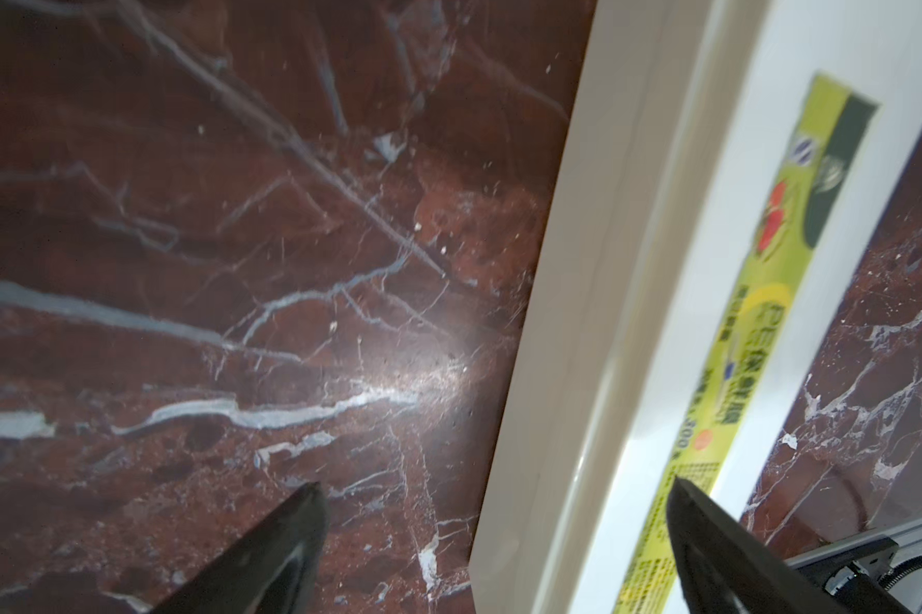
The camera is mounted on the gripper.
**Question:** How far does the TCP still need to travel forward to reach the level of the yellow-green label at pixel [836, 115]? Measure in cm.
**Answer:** 4 centimetres.

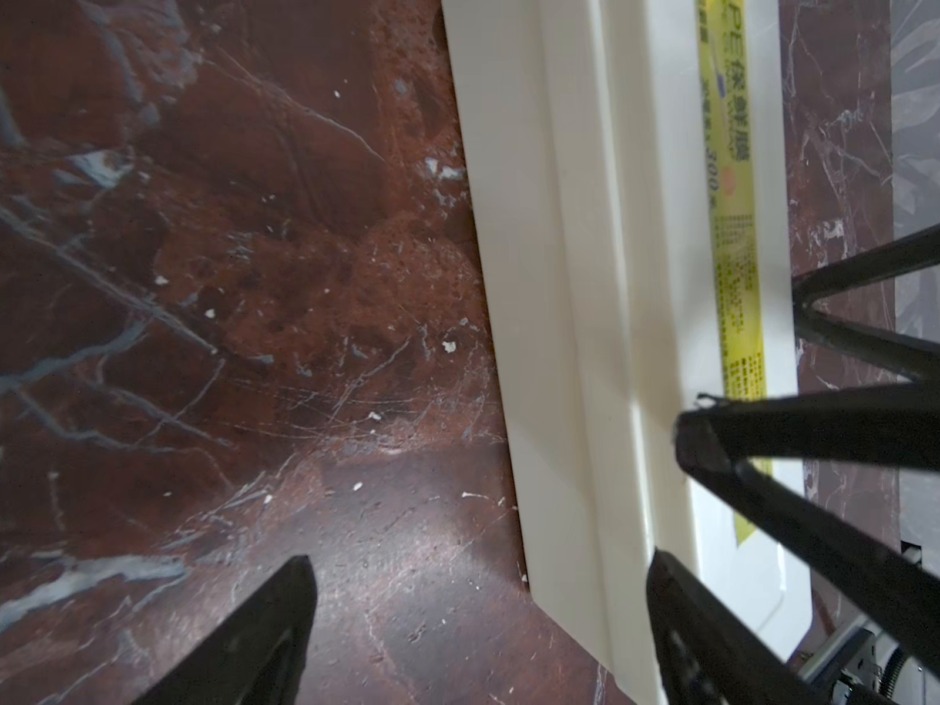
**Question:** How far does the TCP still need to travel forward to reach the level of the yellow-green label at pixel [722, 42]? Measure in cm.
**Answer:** 8 centimetres.

